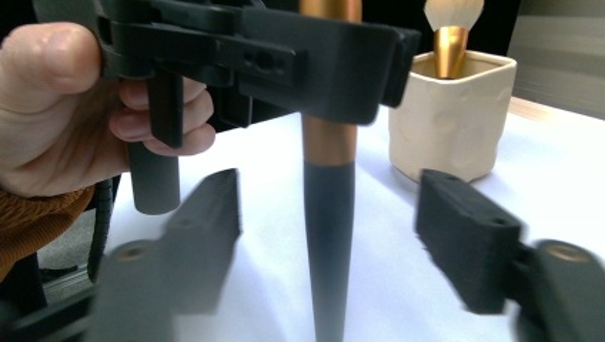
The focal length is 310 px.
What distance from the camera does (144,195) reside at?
0.17m

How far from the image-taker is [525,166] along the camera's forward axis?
30.5cm

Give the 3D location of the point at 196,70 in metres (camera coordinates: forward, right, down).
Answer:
(0.071, -0.024, -0.023)

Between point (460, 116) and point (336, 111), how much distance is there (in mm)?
221

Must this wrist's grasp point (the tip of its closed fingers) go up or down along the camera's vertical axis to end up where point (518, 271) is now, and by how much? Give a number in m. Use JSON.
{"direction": "down", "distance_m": 0.020}

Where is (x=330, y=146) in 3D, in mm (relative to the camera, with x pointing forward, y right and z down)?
(73, 7, -6)

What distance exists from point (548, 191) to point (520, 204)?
3.3 centimetres

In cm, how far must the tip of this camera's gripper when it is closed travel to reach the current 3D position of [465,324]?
14.4

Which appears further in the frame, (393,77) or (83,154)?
(83,154)

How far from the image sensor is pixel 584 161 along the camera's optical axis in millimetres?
298

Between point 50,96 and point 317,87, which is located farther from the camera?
point 50,96

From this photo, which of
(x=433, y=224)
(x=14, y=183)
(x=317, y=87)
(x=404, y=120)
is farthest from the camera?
(x=404, y=120)

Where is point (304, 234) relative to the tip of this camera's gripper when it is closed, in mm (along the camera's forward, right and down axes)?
(158, -6, 49)

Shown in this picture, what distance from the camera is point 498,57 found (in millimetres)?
261

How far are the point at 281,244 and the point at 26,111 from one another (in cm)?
19.9

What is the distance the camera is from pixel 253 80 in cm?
6.8

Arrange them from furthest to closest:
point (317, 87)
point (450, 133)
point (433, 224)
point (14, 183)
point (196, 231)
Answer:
point (450, 133) → point (14, 183) → point (433, 224) → point (196, 231) → point (317, 87)

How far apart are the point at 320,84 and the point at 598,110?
160.0cm

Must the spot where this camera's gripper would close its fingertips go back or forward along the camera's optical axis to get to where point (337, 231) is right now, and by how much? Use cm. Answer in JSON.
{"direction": "back", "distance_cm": 3.1}

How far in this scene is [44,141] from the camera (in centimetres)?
12.5

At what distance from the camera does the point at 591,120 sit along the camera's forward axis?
397 mm

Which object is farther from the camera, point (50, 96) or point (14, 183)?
point (14, 183)

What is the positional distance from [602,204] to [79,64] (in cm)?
34.9

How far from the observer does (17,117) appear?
0.10 m

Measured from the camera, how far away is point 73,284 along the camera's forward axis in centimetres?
111.0

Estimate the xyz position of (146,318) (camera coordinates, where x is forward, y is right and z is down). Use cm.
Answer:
(5.8, -2.9, 2.8)

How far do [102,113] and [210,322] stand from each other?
0.15 metres
